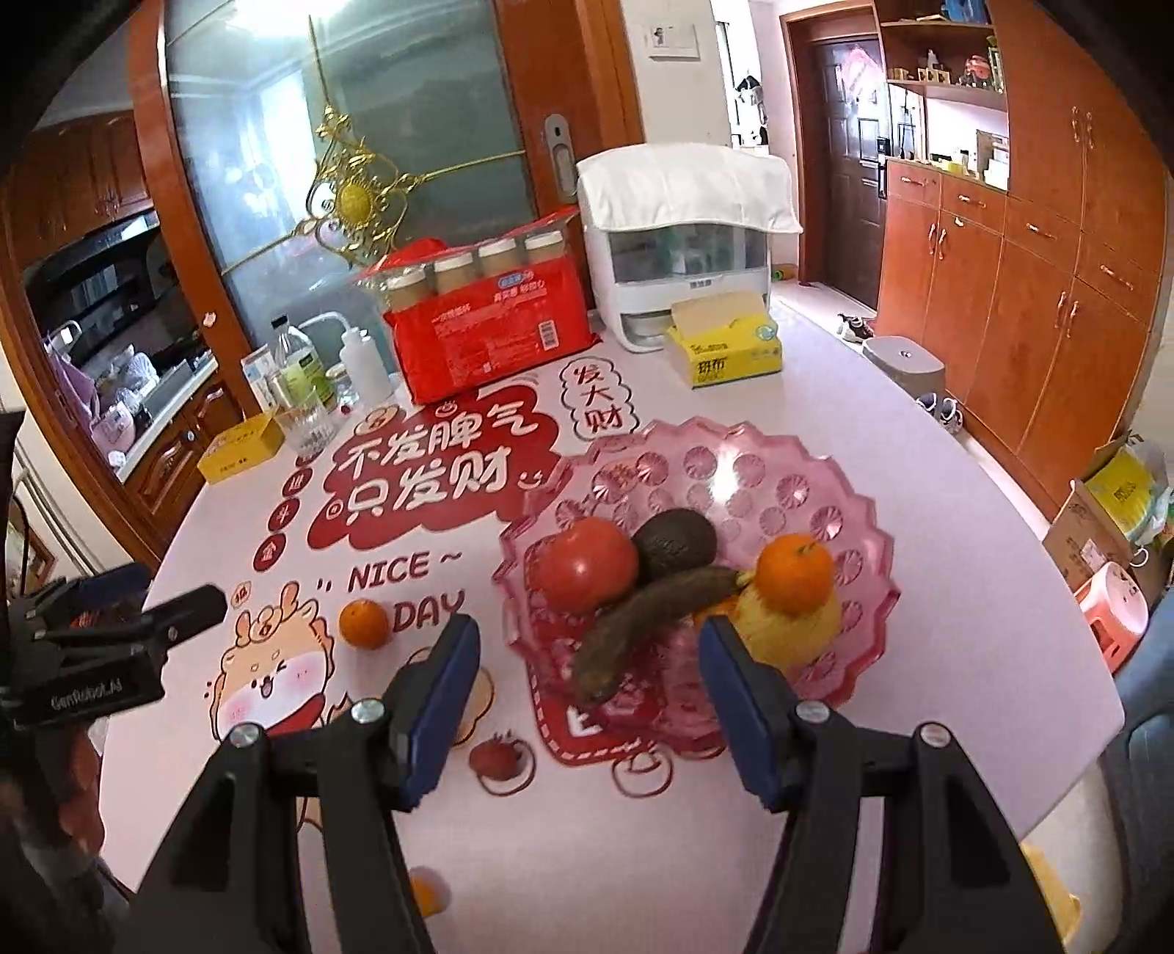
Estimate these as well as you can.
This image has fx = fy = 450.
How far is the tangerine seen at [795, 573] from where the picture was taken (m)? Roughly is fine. That's 0.21 metres.
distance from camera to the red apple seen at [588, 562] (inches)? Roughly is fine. It's 11 inches away.
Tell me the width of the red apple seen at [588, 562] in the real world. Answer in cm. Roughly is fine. I'd put it at 7 centimetres.
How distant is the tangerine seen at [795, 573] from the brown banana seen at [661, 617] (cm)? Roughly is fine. My estimate is 9 centimetres.
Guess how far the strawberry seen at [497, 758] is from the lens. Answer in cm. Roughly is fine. About 25 centimetres.
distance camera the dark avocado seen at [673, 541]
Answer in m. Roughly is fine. The depth is 0.32 metres.
